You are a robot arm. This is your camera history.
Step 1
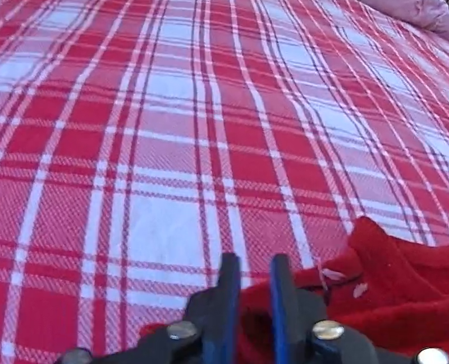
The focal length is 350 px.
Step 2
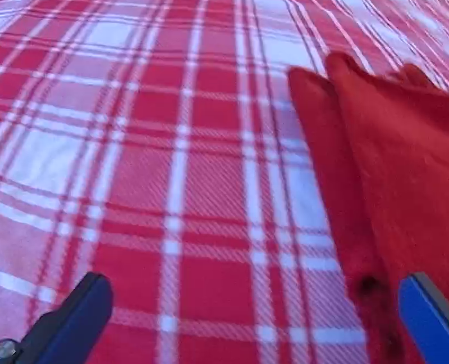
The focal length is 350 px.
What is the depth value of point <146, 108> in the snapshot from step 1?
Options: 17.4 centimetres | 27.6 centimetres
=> 27.6 centimetres
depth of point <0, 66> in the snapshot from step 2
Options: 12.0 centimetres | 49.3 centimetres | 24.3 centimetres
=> 24.3 centimetres
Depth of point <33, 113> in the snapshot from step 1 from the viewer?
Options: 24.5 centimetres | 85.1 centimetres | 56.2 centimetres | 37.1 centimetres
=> 24.5 centimetres
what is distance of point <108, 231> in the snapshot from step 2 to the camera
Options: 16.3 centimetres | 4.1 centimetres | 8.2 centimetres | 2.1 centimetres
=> 16.3 centimetres
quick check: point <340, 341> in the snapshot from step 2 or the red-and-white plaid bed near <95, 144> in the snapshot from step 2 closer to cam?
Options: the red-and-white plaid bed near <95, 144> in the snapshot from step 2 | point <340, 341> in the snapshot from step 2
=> point <340, 341> in the snapshot from step 2
